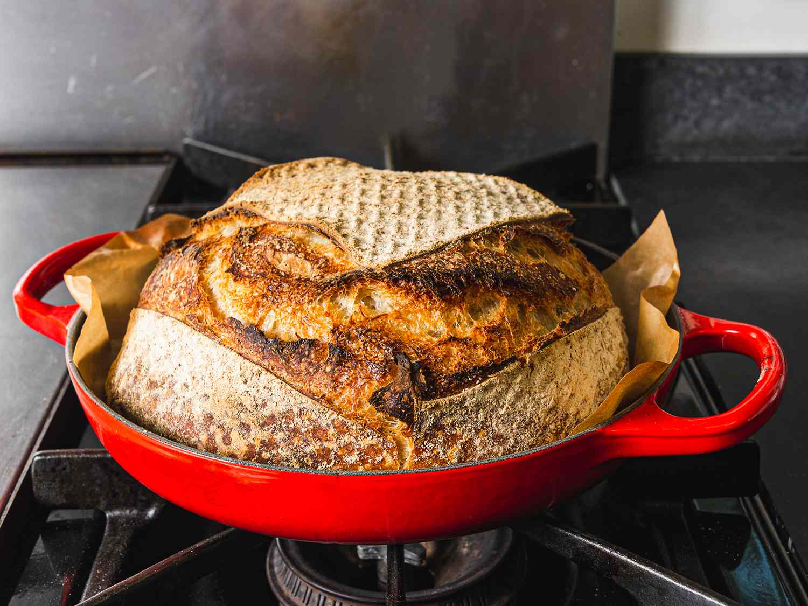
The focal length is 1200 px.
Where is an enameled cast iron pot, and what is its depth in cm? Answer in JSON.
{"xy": [421, 487], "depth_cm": 49.6}
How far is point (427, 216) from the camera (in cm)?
58.2
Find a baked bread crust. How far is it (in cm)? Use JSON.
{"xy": [394, 304], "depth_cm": 54.9}
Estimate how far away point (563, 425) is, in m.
0.552
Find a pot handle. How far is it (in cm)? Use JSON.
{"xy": [714, 427], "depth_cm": 53.3}
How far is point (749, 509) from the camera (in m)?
0.630
